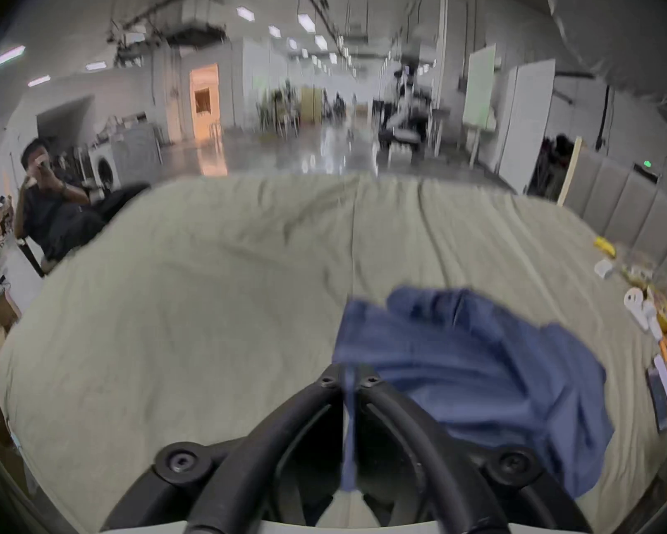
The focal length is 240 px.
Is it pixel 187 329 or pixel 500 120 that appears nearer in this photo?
pixel 187 329

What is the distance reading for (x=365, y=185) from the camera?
2.303ft

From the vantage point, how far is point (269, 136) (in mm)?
4527

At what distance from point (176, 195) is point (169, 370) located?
67.7cm

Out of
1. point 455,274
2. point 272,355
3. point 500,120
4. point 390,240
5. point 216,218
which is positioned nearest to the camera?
point 272,355

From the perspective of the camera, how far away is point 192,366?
0.807 ft

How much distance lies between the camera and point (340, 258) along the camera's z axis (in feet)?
1.357

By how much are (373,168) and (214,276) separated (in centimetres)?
259.6

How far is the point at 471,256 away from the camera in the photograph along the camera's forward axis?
0.423m

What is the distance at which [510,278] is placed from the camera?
37.2 cm

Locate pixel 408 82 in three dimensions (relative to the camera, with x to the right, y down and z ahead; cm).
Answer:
(113.5, -290.5, 281.8)

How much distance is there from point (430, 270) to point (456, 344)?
0.533ft

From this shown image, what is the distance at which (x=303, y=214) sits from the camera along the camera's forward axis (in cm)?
54.2

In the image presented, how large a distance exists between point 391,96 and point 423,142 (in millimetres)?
976

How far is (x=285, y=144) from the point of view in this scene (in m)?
3.788

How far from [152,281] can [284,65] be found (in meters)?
6.609

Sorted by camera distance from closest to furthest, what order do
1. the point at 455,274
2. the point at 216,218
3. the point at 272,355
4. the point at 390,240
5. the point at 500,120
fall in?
1. the point at 272,355
2. the point at 455,274
3. the point at 390,240
4. the point at 216,218
5. the point at 500,120

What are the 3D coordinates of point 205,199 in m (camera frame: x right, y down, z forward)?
(-0.390, -0.201, 0.631)

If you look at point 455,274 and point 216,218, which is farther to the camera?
point 216,218

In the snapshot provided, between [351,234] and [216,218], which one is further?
[216,218]

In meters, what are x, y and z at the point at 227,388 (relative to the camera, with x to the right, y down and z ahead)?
(-0.122, 0.137, 0.230)

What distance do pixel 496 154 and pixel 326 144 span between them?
2725 millimetres

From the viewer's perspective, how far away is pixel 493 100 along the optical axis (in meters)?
2.401
